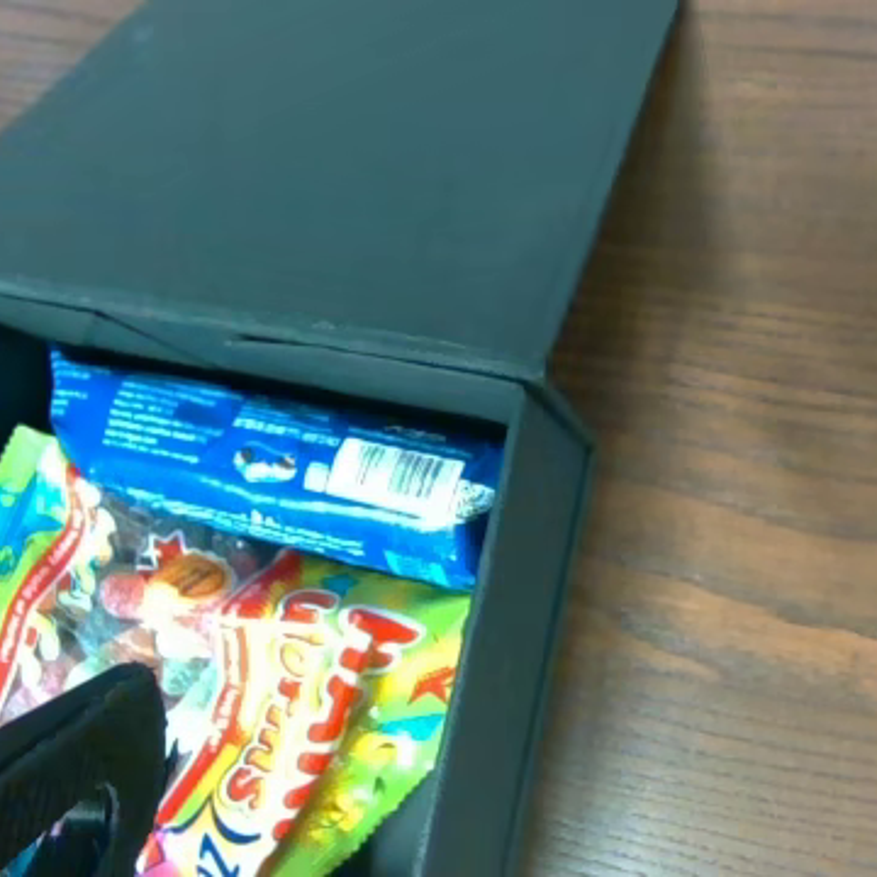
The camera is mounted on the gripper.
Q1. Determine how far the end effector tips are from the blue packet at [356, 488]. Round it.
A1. 5 inches.

